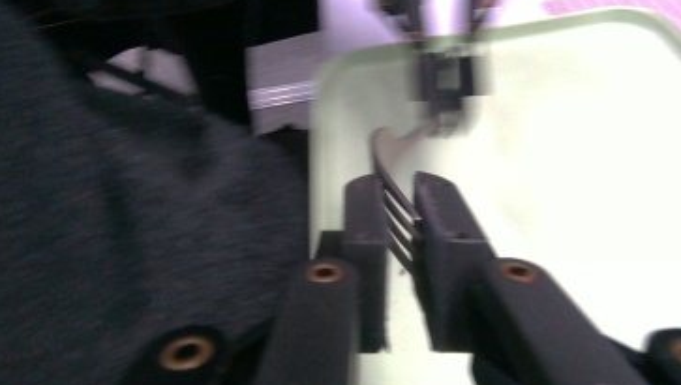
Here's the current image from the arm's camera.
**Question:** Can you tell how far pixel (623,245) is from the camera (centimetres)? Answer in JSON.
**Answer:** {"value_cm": 20.3}

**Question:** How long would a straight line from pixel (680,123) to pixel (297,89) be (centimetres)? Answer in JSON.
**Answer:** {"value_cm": 136.1}

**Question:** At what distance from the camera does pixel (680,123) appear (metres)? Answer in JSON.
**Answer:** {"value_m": 0.241}

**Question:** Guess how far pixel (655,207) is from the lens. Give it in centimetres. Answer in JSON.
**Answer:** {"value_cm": 21.2}

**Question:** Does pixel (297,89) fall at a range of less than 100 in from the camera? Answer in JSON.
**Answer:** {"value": true}

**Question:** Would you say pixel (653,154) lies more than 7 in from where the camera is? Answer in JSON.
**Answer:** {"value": true}

